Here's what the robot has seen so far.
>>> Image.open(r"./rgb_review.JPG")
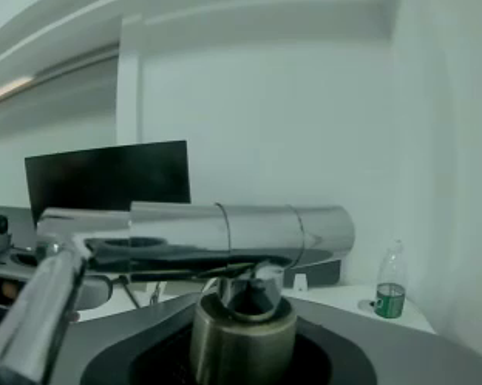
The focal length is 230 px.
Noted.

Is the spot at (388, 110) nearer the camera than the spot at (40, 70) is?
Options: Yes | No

Yes

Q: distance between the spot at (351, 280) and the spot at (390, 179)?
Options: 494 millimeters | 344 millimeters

344 millimeters

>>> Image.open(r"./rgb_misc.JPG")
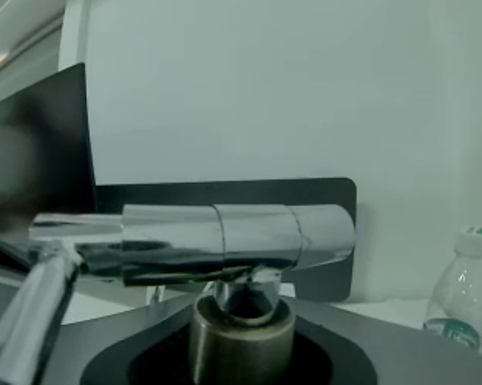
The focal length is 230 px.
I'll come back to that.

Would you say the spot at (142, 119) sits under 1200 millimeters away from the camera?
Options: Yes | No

Yes

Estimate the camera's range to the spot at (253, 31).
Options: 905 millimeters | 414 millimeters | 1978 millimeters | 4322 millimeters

414 millimeters

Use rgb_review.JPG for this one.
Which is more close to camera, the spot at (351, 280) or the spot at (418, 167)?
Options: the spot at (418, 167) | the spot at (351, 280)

the spot at (418, 167)

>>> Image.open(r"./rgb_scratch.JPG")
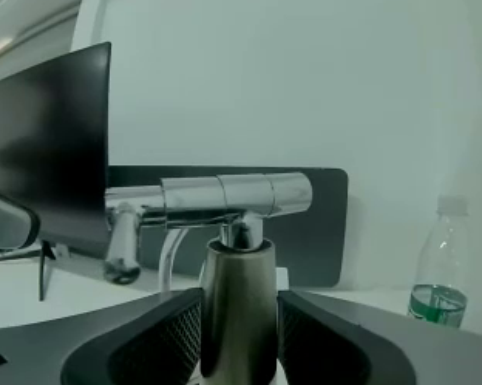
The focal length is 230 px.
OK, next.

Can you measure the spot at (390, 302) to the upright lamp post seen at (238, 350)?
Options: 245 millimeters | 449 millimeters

449 millimeters

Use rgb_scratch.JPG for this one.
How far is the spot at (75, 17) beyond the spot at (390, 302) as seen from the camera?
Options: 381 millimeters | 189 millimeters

381 millimeters

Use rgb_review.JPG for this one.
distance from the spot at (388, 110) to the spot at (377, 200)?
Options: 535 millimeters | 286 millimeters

286 millimeters

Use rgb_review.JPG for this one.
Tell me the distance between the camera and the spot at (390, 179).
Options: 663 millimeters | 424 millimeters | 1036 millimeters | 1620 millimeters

663 millimeters

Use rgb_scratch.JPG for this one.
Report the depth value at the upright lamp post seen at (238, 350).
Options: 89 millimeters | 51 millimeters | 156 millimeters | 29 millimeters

89 millimeters

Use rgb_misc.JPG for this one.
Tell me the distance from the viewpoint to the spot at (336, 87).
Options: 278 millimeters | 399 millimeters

399 millimeters

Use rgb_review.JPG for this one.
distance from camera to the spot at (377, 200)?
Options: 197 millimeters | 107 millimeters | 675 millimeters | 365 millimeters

675 millimeters

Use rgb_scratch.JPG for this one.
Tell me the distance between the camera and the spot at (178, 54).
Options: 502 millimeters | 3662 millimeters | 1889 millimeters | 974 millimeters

502 millimeters

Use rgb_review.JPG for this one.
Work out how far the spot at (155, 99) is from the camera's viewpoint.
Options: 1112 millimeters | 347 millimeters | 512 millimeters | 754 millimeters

754 millimeters

